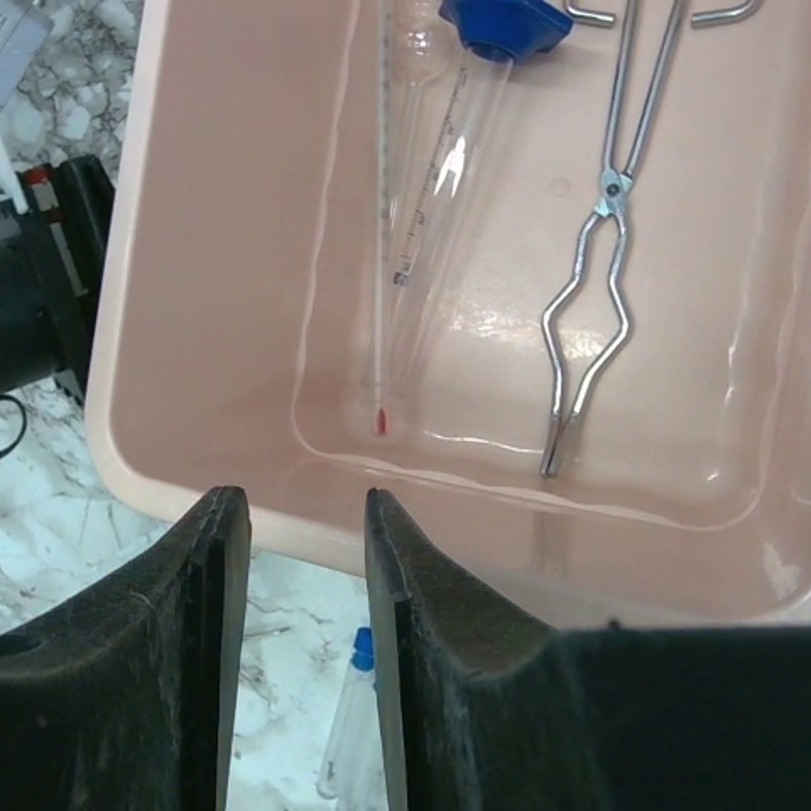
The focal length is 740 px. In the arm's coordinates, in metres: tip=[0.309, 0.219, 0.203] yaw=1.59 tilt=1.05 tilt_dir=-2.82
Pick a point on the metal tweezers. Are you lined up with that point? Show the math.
Metal tweezers: at (617, 178)
Where the gripper would land if lowered vertically: (516, 492)
Error right in the picture: about 0.045 m
Error up in the picture: about 0.126 m
Picture right, in the arm's axes = (cos(yaw), sin(yaw)) = (cos(1.59), sin(1.59)) = (-0.019, 1.000)
Picture up, in the arm's axes = (-sin(yaw), cos(yaw)) = (-1.000, -0.019)
Move = error right * picture right + error up * picture up = 0.045 * (-0.019, 1.000) + 0.126 * (-1.000, -0.019) = (-0.127, 0.043) m
Goal = tip + move = (0.309, 0.219) + (-0.127, 0.043) = (0.182, 0.262) m
Distance to move = sqrt((-0.127)^2 + 0.043^2) = 0.134 m
Lined up (within 0.02 m)? 0.134 >= 0.02, so no
